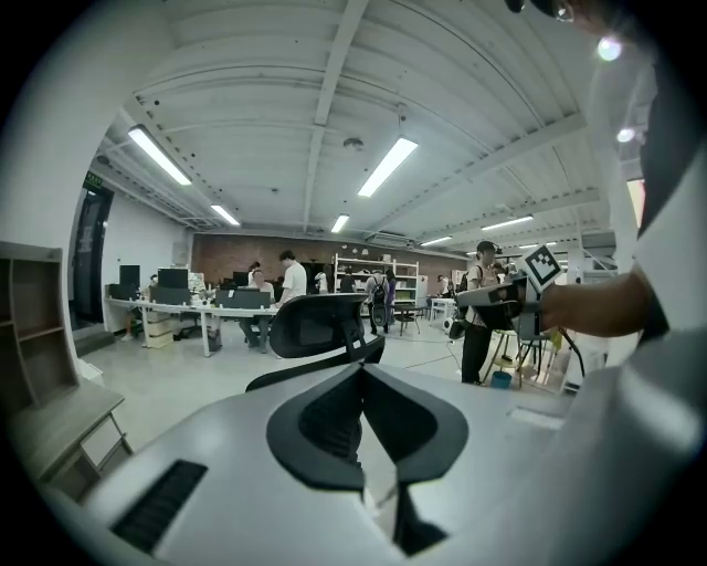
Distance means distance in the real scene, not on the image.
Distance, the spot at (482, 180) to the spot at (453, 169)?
24.1 in
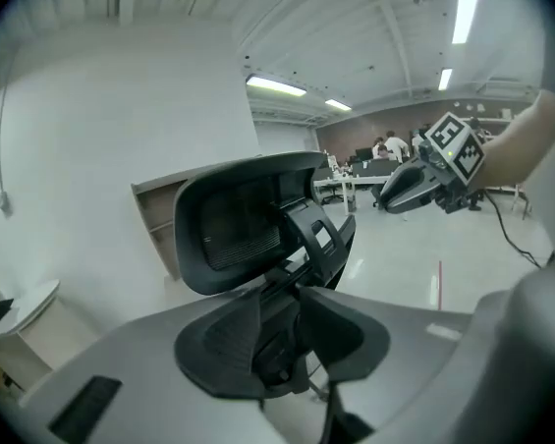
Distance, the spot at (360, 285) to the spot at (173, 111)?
87.2 in
